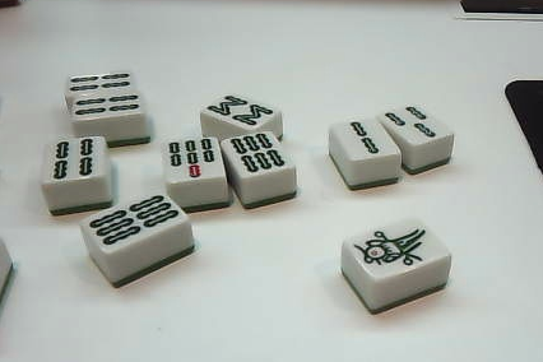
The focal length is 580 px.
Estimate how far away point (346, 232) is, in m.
0.312
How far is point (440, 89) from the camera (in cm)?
44.8
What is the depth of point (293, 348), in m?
0.250
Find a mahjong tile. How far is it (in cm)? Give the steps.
Location: (140, 236)
Opposite edges: (91, 257), (188, 215)
Span in pixels = √((188 - 91)² + (257 - 215)²) = 106 px
Actual span ≈ 4.8 cm
Depth = focal length · actual span / span in pixels = 580 · 4.8 / 106 = 26.3 cm
